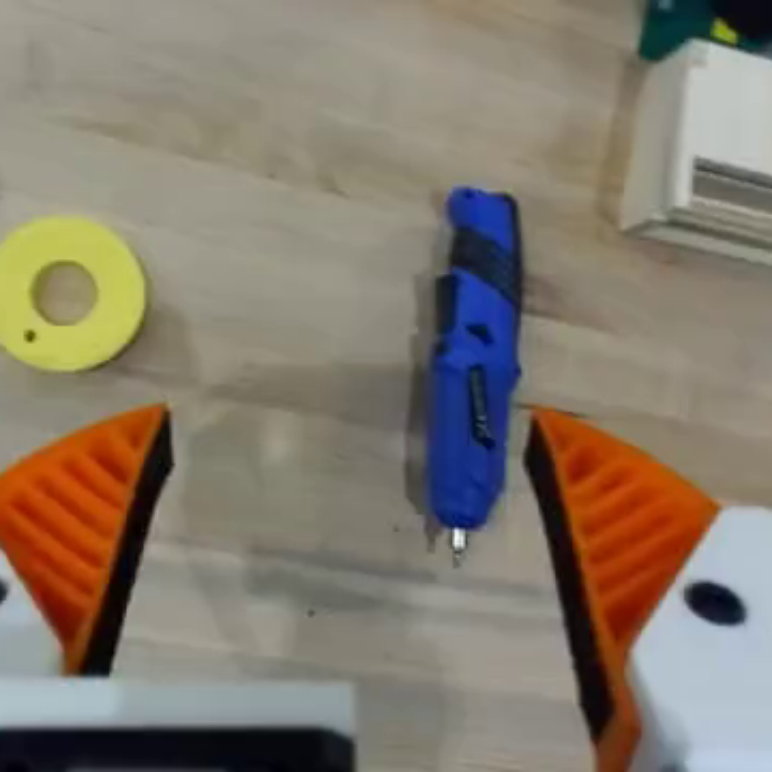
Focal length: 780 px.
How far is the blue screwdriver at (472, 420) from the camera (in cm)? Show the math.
Real size ~ 22.4 cm
Edge pixels: (465, 554), (485, 190)
Size in the image = sqrt((485 - 465)**2 + (554 - 190)**2) = 365 px
Depth = focal length * real size / size in the image = 780 * 22.4 / 365 = 47.9 cm
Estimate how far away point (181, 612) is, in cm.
46.6
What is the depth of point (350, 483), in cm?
48.7
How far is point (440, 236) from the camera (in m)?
0.50
